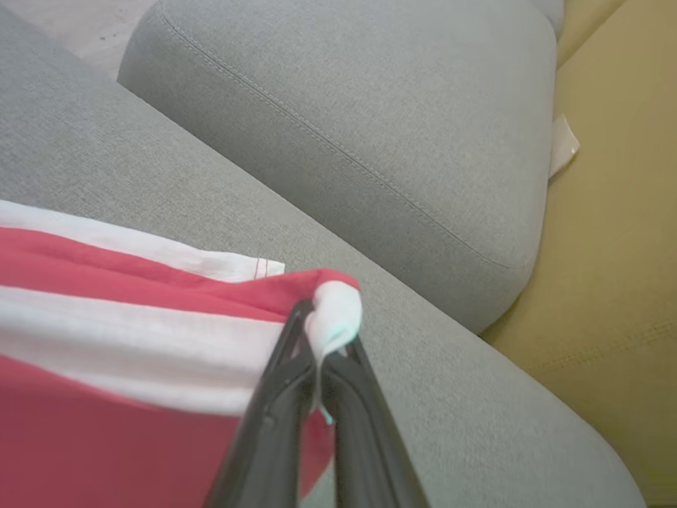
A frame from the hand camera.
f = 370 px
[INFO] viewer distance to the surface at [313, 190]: 40.6 cm.
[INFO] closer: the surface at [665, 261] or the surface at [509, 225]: The surface at [665, 261].
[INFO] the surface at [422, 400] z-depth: 23.9 cm.
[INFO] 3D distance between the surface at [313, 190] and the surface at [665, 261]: 33.8 cm.
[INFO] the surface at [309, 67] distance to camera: 42.9 cm.
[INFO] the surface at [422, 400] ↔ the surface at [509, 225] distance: 31.1 cm.
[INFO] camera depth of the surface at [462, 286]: 43.5 cm.
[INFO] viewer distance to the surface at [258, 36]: 42.1 cm.
